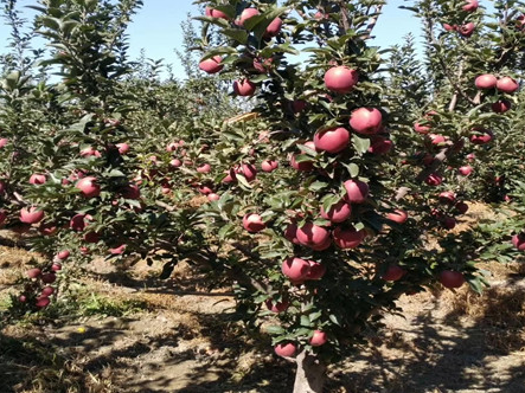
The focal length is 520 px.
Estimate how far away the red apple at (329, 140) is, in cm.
310.2
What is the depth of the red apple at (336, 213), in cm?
320.7
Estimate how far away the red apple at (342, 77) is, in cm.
305.7
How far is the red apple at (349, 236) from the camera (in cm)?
333.6
